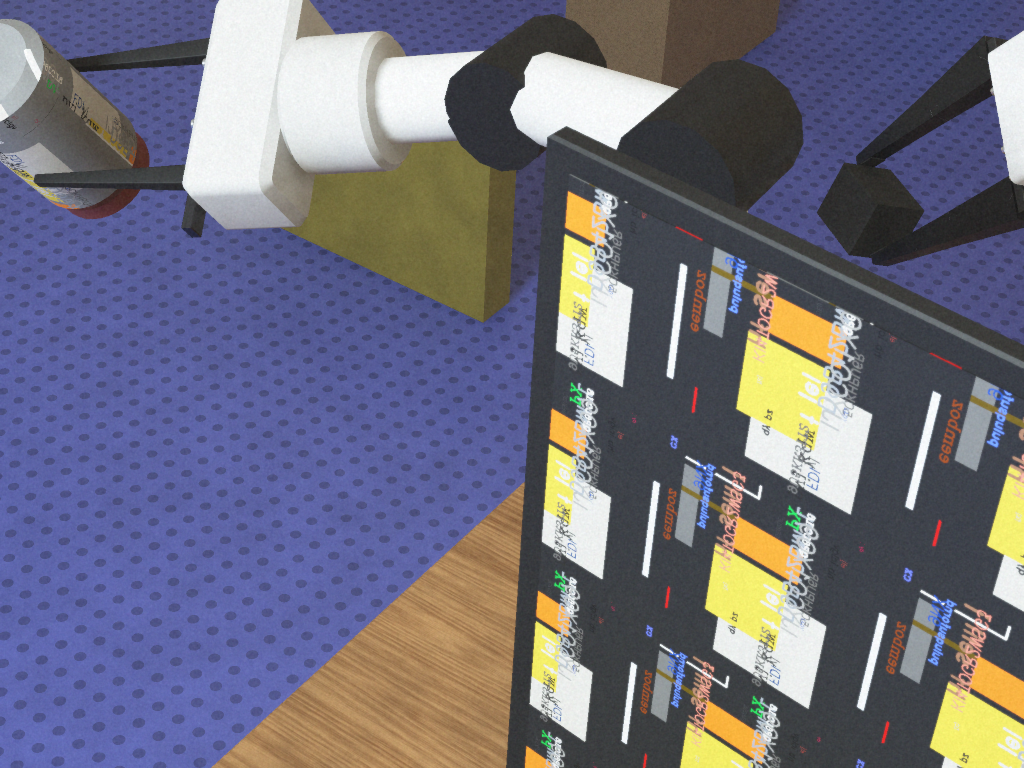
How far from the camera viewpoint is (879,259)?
1075mm

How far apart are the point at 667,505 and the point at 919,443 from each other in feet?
0.32

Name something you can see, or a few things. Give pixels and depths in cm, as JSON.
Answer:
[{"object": "jar", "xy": [61, 124], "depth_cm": 93.3}]

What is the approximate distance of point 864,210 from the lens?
1070 millimetres

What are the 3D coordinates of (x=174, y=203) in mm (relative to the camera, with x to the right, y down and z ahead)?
(-477, -255, 2613)

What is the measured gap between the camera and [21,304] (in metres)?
2.41

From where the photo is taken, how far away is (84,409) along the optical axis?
2.25 m

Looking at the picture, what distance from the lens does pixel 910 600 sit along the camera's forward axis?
49.6 cm

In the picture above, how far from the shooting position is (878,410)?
47.3cm

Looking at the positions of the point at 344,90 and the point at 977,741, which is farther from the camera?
the point at 344,90

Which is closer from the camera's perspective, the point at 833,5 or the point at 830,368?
the point at 830,368

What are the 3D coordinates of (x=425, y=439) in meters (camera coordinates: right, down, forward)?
(-0.105, 0.067, 2.239)

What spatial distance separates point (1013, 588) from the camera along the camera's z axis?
47.0 cm

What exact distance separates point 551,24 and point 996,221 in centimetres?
27.9

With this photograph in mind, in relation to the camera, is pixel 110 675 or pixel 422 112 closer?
pixel 422 112

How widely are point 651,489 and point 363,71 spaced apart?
387 millimetres

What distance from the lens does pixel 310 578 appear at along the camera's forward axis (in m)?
2.05

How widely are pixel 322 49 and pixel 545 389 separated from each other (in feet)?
1.24
